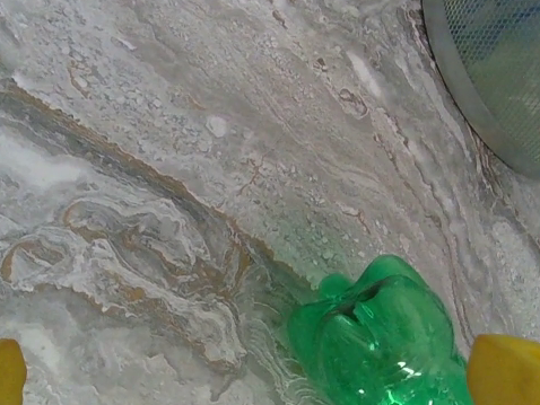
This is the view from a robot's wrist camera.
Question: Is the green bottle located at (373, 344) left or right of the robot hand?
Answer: right

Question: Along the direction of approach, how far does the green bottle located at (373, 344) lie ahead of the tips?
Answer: ~0.051 meters

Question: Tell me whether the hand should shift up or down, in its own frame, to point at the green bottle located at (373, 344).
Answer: down

